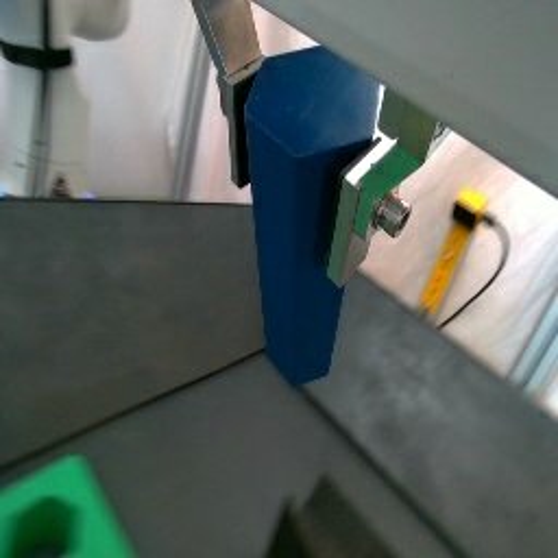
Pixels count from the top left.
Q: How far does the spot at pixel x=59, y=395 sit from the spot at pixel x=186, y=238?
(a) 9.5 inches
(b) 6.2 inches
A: (a)
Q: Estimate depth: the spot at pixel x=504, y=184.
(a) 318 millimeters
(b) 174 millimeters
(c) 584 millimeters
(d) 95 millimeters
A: (c)
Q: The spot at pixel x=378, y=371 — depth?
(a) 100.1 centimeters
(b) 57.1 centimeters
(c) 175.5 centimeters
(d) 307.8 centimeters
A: (b)
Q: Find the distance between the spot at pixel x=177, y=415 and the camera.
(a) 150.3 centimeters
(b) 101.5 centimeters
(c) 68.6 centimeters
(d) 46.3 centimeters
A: (d)
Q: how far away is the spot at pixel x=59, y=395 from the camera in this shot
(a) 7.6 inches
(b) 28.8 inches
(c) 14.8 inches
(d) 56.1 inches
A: (c)
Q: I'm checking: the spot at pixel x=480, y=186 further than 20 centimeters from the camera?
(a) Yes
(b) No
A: (a)
